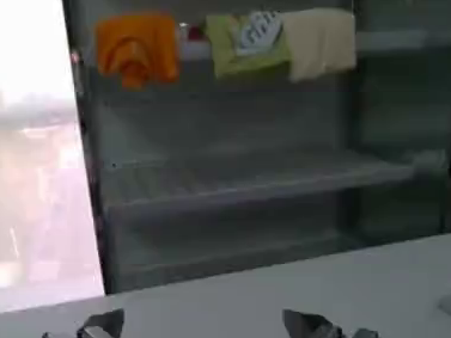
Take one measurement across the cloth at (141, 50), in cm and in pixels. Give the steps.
Real span ≈ 17.9 cm
Edge pixels: (96, 54), (176, 48)
Span in the image = √((176 − 96)² + (54 − 48)²) = 80 px
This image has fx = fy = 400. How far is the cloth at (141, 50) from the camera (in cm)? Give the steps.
Depth = focal length × real span / span in the image = 400 × 17.9 / 80 = 89.5 cm
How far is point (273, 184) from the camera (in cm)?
105.9
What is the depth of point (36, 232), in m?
1.559
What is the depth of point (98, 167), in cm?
128.5
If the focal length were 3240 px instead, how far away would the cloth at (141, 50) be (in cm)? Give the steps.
Depth = focal length × real span / span in the image = 3240 × 17.9 / 80 = 724.9 cm
